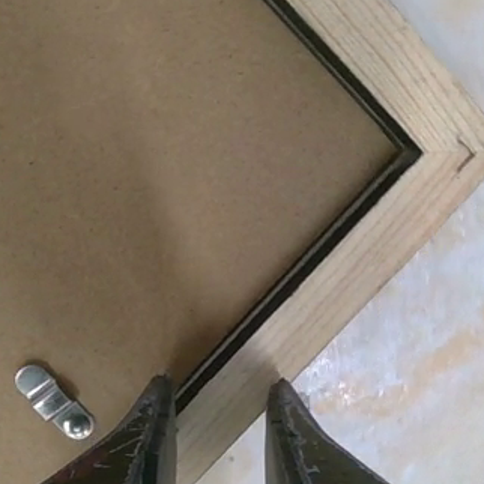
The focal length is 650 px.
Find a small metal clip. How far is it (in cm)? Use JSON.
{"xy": [57, 408], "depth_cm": 15.8}
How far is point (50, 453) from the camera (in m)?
0.161
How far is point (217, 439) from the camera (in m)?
0.161
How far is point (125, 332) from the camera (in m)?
0.157
